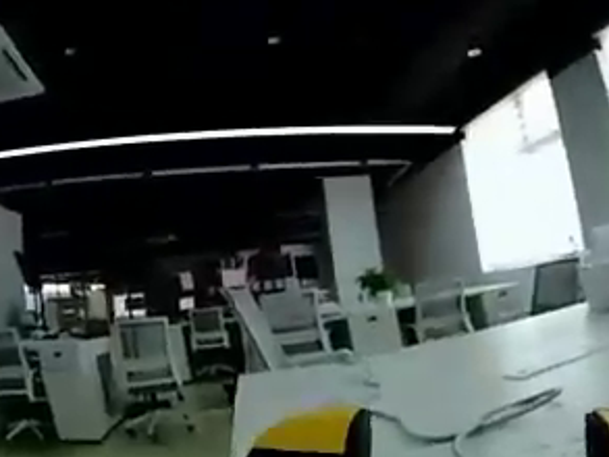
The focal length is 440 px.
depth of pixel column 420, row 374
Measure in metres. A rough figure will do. 0.81 m
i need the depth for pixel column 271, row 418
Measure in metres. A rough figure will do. 0.67 m
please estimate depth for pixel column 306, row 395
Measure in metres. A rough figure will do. 0.80 m
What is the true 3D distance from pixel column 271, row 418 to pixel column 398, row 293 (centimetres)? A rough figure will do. 345 cm
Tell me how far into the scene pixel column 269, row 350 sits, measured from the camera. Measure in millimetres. 1486 mm
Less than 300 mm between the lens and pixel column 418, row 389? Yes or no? no
